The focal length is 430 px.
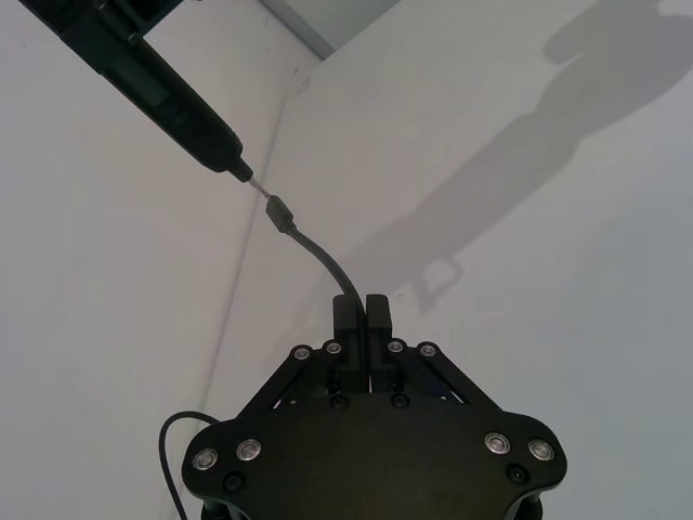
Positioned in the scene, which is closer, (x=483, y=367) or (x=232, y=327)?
(x=483, y=367)

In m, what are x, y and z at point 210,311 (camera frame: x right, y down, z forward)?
(-0.185, 0.078, 0.573)

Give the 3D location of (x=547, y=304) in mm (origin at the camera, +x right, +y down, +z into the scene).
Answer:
(128, 33, 273)

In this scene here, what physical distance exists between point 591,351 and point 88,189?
1.781ft

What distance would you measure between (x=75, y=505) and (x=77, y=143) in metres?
0.397

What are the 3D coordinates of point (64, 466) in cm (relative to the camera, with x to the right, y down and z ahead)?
(-26.6, 20.0, 39.6)

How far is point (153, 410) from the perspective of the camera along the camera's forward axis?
473 millimetres

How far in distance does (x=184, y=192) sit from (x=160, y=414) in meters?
0.301

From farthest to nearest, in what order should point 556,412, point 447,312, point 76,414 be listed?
point 76,414 → point 447,312 → point 556,412

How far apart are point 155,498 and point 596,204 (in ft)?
1.617

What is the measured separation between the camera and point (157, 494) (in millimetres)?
445

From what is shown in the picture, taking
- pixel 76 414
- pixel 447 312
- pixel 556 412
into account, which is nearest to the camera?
pixel 556 412

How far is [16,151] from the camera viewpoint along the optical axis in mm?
467

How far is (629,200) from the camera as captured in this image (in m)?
0.263

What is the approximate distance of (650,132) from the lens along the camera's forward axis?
0.902 ft

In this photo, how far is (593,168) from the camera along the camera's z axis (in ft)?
0.955

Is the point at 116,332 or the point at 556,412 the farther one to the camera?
the point at 116,332

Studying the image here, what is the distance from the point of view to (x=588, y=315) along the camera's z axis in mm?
253

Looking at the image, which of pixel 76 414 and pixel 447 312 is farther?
pixel 76 414

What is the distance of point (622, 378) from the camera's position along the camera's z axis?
22.8cm

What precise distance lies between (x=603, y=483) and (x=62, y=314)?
0.485 m

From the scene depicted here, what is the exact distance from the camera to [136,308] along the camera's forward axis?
1.643 feet

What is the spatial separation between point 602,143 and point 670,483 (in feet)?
0.691
